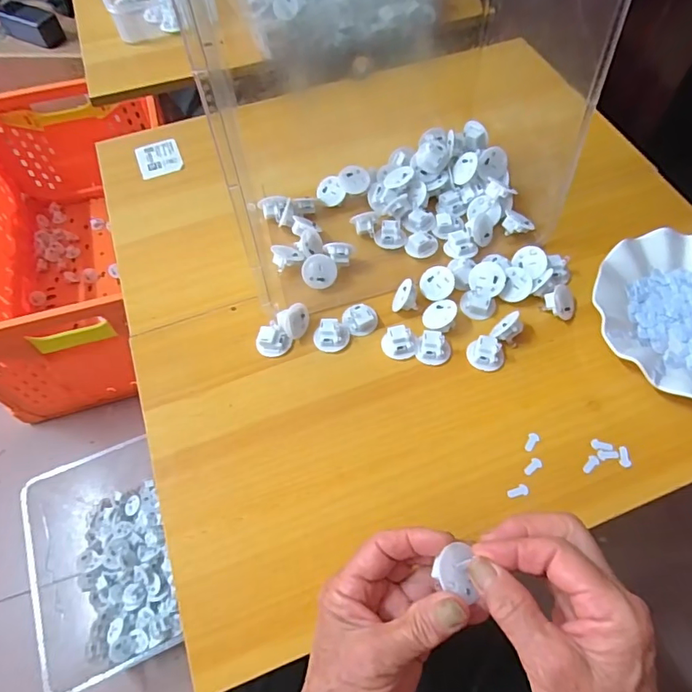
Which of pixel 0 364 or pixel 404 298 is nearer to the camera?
pixel 404 298

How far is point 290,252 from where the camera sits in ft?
1.562

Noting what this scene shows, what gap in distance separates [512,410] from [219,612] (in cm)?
27.7

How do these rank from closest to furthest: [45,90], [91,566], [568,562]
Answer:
[568,562], [91,566], [45,90]

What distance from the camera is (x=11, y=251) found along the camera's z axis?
1.052m

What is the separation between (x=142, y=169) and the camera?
57.2 centimetres

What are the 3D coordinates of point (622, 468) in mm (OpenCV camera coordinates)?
(223, 99, 394)

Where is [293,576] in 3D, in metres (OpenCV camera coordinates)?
(-0.039, 0.169, 0.359)

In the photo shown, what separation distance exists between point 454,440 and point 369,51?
355 mm

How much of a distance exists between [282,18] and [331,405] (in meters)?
0.516

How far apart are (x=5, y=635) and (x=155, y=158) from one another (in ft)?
2.652

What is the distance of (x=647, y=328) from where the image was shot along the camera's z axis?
44.9 centimetres

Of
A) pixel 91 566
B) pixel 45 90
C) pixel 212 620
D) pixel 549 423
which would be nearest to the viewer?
pixel 212 620

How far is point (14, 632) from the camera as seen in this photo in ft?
2.664

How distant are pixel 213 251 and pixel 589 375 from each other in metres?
0.376

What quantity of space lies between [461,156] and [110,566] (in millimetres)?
771

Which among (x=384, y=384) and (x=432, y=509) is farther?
(x=384, y=384)

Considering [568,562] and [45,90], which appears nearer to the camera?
[568,562]

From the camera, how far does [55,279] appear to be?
110.6 centimetres

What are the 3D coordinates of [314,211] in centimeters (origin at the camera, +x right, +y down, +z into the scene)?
(-3.3, -14.4, 52.1)

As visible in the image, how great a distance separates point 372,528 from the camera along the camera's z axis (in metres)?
0.375

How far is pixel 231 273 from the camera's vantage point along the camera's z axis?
0.489 meters

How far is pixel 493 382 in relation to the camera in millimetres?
429
